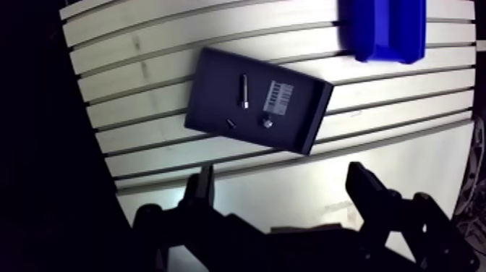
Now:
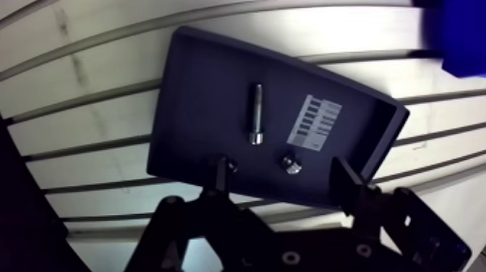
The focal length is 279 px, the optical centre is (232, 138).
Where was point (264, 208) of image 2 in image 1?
[255, 159]
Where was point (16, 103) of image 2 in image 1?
[97, 90]
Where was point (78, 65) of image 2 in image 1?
[145, 67]
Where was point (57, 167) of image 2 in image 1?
[120, 134]
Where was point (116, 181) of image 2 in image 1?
[159, 143]
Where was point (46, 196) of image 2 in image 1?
[105, 159]
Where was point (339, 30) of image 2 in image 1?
[287, 44]
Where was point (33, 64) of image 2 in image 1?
[113, 66]
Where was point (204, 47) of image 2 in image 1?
[216, 57]
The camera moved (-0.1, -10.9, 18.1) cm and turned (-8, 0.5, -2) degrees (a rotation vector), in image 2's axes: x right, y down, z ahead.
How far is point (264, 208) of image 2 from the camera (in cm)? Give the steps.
In image 1: (255, 159)
Lens distortion: small
Without the rotation = (255, 159) rotated by (8, -0.5, 2) degrees = (252, 121)
Shift in y = 121 - 208 = -87 px
Pixels from centre = 121 - 138 = -17 px
Depth = (focal length * move down - pixels from centre * move ahead) / shift = (279 * (-10.9) - (-17) * 18.1) / (-87) = (-3041.1 - (-307.7)) / (-87) = -2733.4 / (-87) = 31.4 cm
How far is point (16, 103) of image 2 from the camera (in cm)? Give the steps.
In image 1: (97, 90)
Lens distortion: too large to triangulate
Estimated depth ~ 22.2 cm
